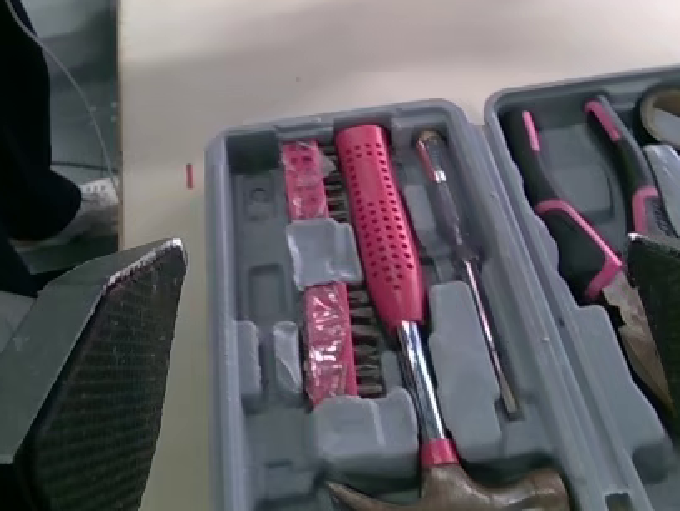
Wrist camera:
Question: Determine the distance from point (83, 200) to point (468, 248).
(a) 1013 millimeters
(b) 2405 millimeters
(c) 1561 millimeters
Answer: a

Question: Determine the distance from point (552, 340) to point (321, 24).
(a) 91 millimeters
(b) 222 millimeters
(c) 142 millimeters
Answer: b

Question: Determine the distance from point (202, 365) to point (597, 337).
(a) 148 millimeters
(b) 218 millimeters
(c) 101 millimeters
(d) 321 millimeters
Answer: a

Question: How far back from the lens is point (468, 248)?
(a) 254 millimeters
(b) 525 millimeters
(c) 1085 millimeters
Answer: a

